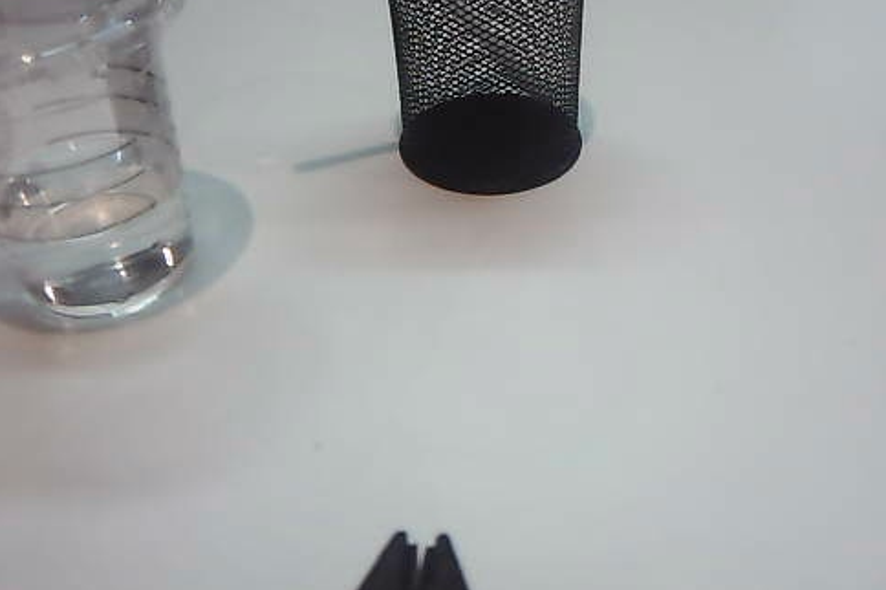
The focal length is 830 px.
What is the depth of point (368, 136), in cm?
39.5
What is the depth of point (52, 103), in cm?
24.0
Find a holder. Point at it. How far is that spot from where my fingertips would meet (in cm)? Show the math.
Where the fingertips would meet: at (423, 569), depth ≈ 9.6 cm
Holder: at (487, 28), depth ≈ 32.5 cm
Ahead = object depth − fingertip depth = 32.5 − 9.6 = 22.9 cm
Right of the fingertips ≈ 0.4 cm
Down from the fingertips ≈ -12.2 cm
Straight-line distance = √(ahead² + right² + down²) = √(22.9² + 0.4² + (-12.2)²) = 26.0 cm
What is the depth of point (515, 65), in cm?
33.7
